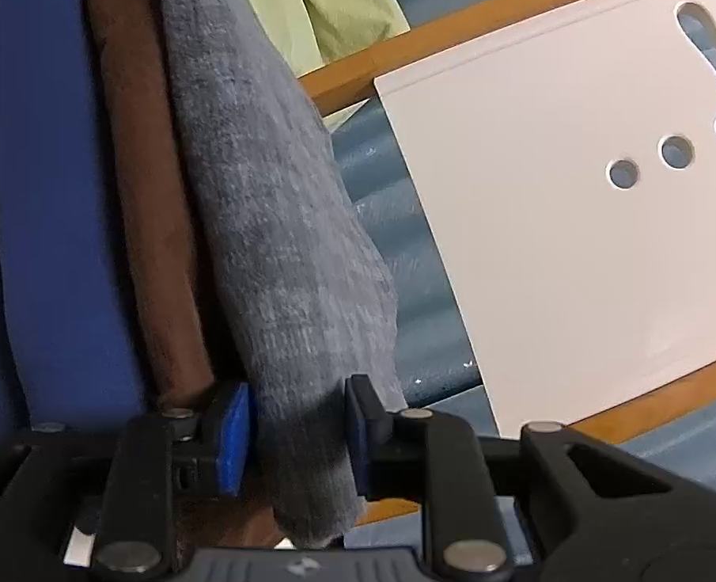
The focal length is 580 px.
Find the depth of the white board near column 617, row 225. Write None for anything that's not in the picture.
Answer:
39.7 centimeters
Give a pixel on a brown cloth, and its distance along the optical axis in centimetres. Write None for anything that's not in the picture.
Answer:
column 134, row 146, 16.0 centimeters
